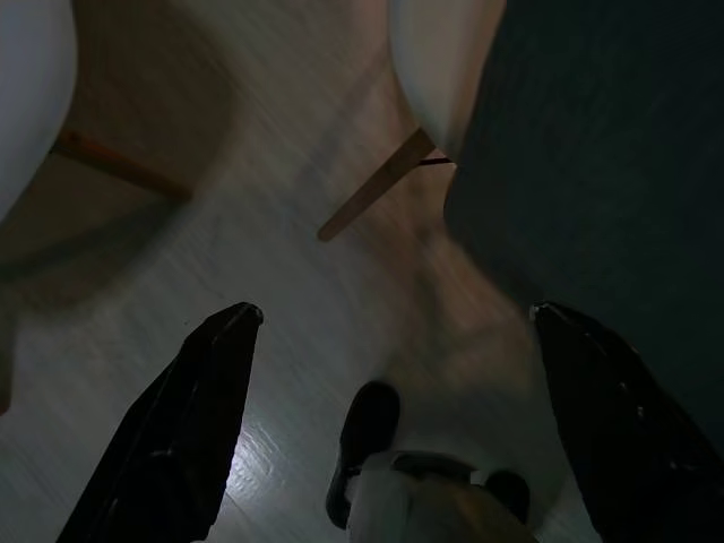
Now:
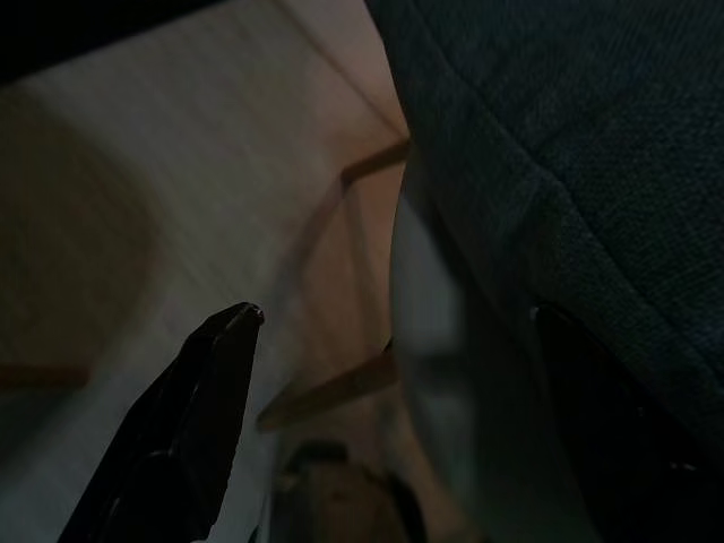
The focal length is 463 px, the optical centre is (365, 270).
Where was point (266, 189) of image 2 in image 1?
[324, 48]
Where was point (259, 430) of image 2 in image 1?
[321, 239]
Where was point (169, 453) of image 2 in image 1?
on the gripper
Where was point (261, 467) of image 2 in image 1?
[322, 269]
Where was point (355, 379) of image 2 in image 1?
[386, 168]
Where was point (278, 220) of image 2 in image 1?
[335, 74]
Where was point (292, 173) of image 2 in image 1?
[347, 33]
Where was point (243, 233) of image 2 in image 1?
[306, 85]
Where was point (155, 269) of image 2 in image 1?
[237, 114]
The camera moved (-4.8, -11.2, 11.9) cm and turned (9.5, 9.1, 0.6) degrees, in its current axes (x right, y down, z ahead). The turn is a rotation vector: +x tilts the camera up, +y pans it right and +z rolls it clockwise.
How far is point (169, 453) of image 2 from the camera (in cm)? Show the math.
Same point in image 1: it moves with the camera, so can't triangulate
Depth by eye: about 6.8 cm
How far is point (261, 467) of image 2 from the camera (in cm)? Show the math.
Same point in image 1: (322, 269)
Lens distortion: small
With the camera's turn undone = (322, 269) rotated by (-9.5, -9.1, -0.6) degrees = (245, 349)
Parallax in y = 349 - 467 = -118 px
Pixels from centre = 349 - 270 = 79 px
Depth = (focal length * move down - pixels from centre * move ahead) / parallax = (463 * (-11.2) - 79 * 11.9) / (-118) = (-5185.6 - 940.1) / (-118) = -6125.7 / (-118) = 51.9 cm
